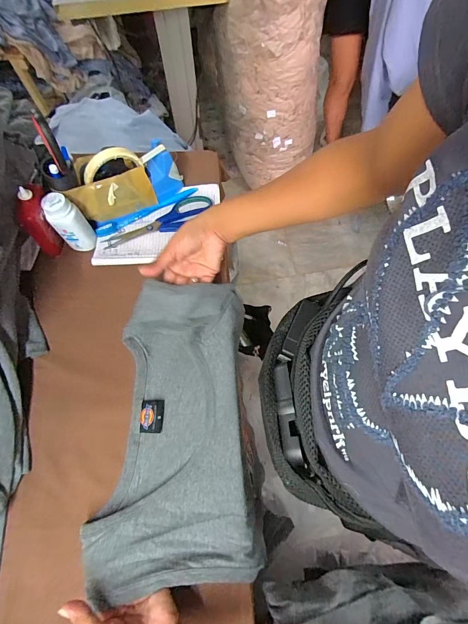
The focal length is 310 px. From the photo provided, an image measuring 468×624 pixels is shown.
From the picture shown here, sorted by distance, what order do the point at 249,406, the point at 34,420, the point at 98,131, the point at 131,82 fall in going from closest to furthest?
1. the point at 34,420
2. the point at 98,131
3. the point at 249,406
4. the point at 131,82

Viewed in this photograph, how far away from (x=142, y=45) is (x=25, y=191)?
1.621 metres

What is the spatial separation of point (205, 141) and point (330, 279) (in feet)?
3.371

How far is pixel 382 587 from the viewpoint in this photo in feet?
1.237

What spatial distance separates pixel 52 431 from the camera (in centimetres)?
41.3

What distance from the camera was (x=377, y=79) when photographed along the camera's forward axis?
120.0 cm

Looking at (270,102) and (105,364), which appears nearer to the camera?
(105,364)

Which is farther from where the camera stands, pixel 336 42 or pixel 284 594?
pixel 336 42

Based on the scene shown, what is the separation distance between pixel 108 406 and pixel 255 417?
587 millimetres

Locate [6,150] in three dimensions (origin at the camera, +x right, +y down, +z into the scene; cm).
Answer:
(-29.3, -20.8, 40.5)

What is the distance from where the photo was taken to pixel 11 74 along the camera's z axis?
1.763 meters

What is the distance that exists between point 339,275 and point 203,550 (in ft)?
4.106

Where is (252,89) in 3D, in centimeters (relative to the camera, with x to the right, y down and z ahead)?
(6.6, -78.8, 111.2)

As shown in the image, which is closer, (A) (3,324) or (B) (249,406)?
(A) (3,324)

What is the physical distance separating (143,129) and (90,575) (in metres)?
0.830

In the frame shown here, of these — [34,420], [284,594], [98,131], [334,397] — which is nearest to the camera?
[334,397]

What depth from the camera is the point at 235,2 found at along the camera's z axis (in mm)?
934

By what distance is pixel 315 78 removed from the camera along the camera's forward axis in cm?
114.3

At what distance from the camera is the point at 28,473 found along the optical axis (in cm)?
39.7

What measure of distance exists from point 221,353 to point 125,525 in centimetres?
23.5

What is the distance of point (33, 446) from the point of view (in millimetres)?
406

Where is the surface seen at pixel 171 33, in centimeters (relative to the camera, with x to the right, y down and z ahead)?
(-23.5, -104.2, 117.7)

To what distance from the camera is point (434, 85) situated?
0.683 ft
